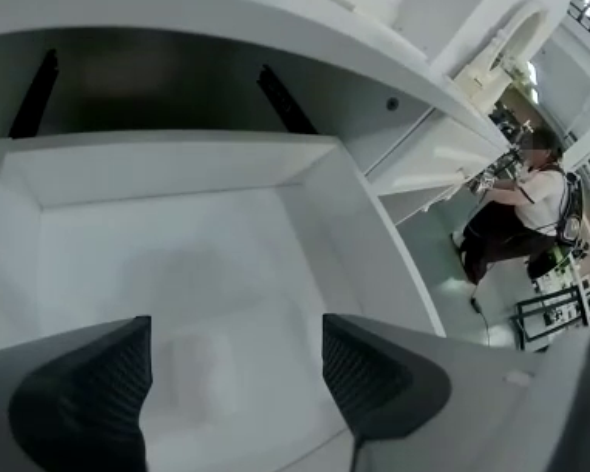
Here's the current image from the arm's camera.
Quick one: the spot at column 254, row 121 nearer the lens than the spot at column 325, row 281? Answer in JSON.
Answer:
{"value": false}
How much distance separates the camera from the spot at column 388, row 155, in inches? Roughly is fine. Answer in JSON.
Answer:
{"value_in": 10}
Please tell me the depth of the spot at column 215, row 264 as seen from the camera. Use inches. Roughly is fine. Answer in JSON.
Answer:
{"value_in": 9}
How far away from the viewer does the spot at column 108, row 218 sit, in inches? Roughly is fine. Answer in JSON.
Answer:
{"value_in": 7}
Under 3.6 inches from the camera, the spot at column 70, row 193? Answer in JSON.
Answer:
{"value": false}
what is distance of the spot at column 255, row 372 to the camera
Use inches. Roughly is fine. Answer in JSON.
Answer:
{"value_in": 8}
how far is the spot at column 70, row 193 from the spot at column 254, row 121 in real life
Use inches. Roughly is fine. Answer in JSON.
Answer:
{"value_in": 14}
